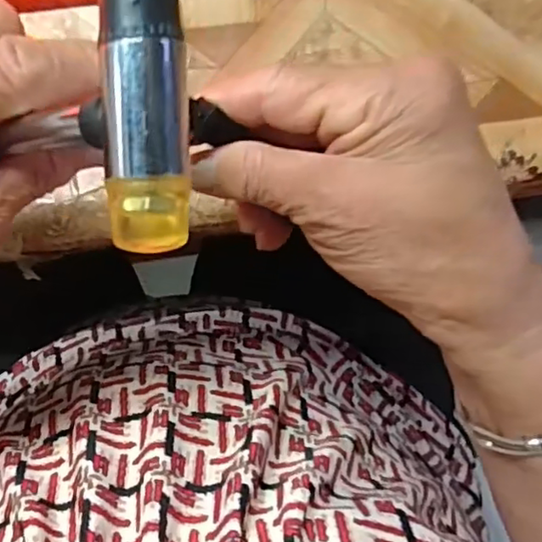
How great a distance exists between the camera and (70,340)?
0.373 metres

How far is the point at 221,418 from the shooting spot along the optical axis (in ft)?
0.931

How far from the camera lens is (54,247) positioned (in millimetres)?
282

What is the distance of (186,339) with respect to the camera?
0.353m

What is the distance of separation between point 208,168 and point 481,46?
0.168 m

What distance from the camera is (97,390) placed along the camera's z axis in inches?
11.55

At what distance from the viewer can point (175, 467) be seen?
247 mm

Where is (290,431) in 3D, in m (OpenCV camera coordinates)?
(0.006, 0.077, 0.293)

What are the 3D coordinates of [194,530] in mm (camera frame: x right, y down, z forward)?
(-31, 98, 224)

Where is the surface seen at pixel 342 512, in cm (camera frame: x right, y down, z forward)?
(2.4, 9.2, 23.4)

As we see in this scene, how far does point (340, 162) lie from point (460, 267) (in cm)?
4.9

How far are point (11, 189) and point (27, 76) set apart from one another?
0.035m

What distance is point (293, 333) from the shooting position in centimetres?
39.5

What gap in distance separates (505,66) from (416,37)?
4.6 cm

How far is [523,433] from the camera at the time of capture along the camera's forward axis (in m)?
0.243

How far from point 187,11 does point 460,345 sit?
0.196 metres

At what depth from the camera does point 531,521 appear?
0.917 feet
